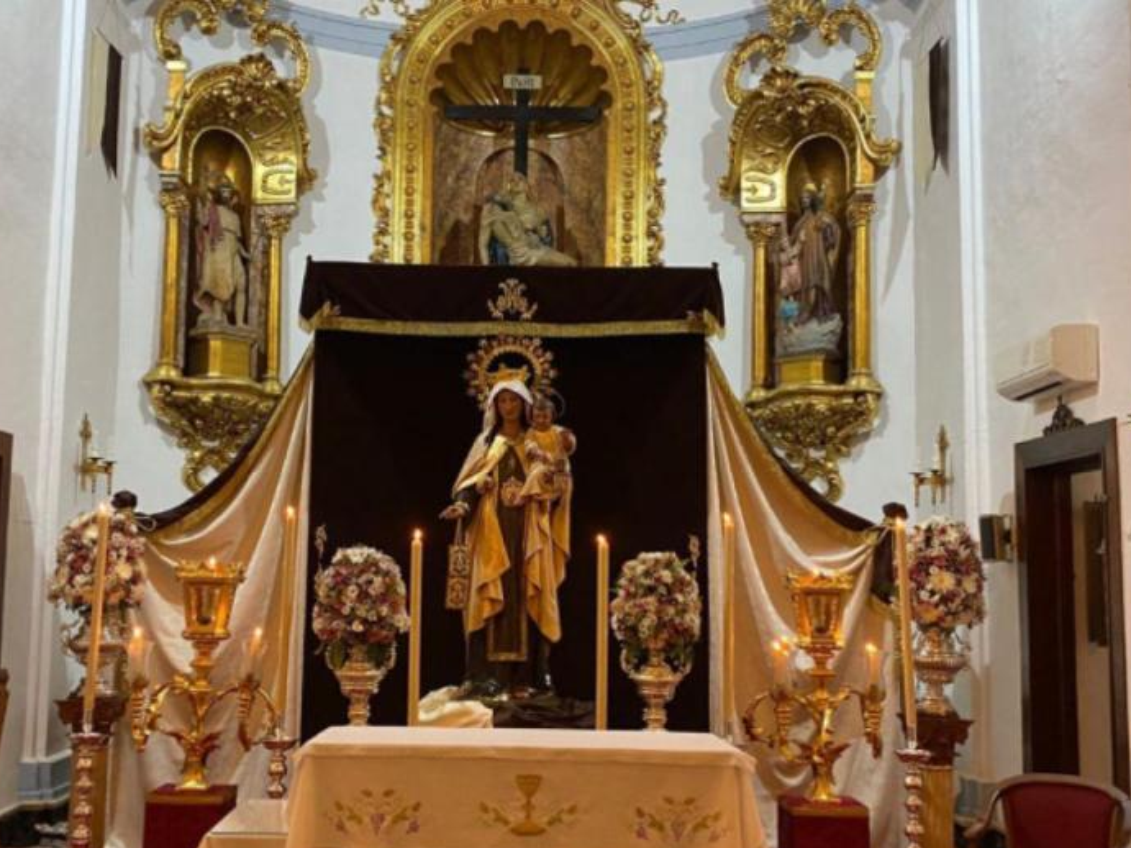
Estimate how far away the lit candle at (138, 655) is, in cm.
718.4
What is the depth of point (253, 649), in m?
7.141
